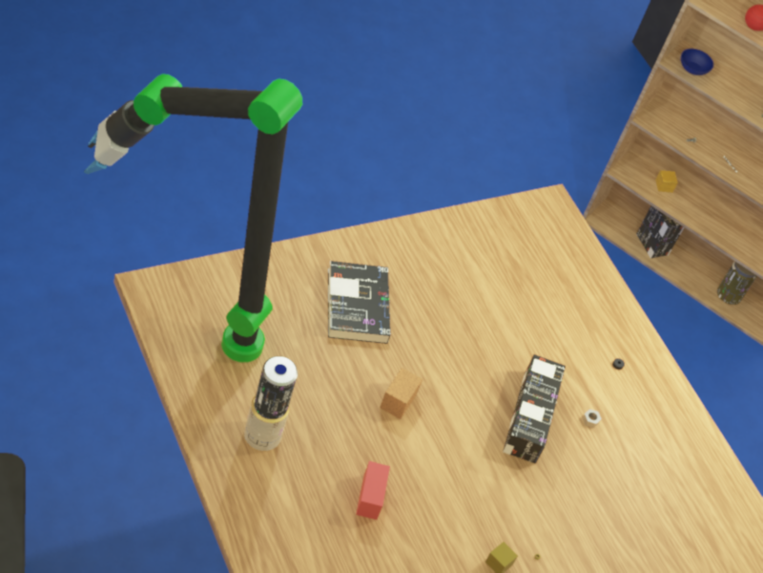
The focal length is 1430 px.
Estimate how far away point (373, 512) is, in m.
2.729
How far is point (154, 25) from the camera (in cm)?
474.6
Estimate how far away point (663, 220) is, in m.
4.431
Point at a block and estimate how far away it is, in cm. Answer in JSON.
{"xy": [373, 490], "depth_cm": 272.5}
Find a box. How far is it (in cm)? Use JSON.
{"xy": [534, 409], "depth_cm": 290.8}
